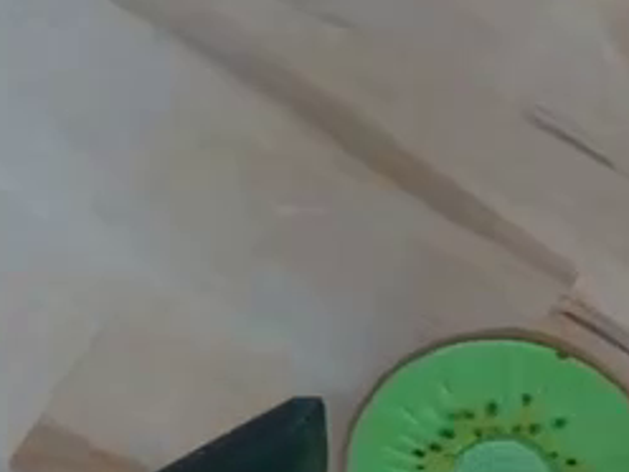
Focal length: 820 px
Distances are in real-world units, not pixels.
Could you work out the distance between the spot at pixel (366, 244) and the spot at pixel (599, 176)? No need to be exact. Around 41 millimetres.
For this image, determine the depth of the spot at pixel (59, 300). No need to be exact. Around 150 millimetres.
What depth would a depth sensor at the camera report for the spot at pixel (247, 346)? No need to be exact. Around 149 millimetres.
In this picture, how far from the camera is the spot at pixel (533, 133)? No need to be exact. Around 134 millimetres.
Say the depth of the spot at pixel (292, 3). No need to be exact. Around 133 millimetres.
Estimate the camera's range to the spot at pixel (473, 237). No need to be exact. Around 140 millimetres.
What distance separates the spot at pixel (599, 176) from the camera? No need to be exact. Around 134 millimetres.
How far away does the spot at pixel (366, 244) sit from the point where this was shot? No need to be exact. Around 142 millimetres.
